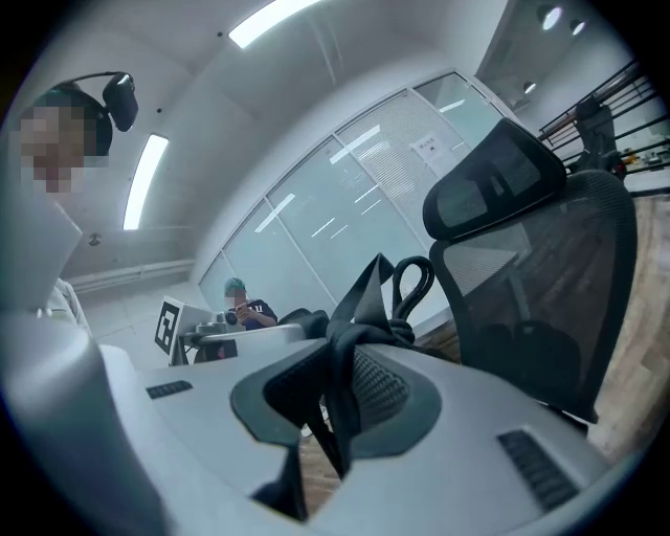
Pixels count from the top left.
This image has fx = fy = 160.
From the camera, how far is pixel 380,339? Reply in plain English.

Roughly 10 centimeters from the viewpoint.

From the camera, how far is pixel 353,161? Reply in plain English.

Roughly 147 centimeters from the viewpoint.

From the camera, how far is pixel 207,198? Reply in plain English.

Roughly 187 centimeters from the viewpoint.

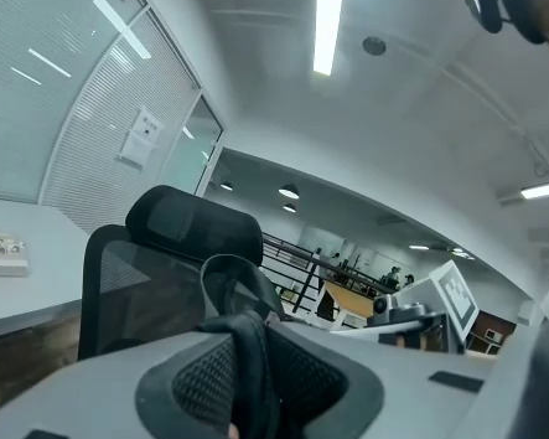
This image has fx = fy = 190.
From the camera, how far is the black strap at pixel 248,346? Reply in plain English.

Roughly 9 centimeters from the viewpoint.

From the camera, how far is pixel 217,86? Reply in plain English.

Roughly 204 centimeters from the viewpoint.

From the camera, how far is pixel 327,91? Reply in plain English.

Roughly 249 centimeters from the viewpoint.

